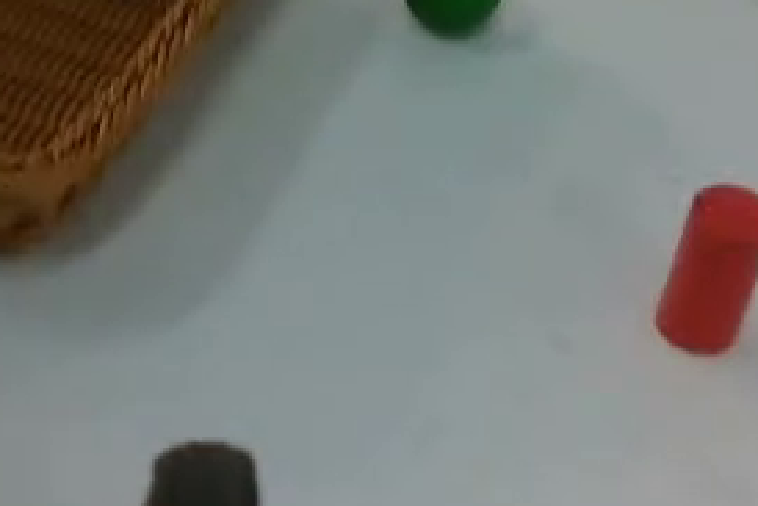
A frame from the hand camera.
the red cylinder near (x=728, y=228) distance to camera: 58.9 centimetres
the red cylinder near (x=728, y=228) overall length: 6.4 centimetres
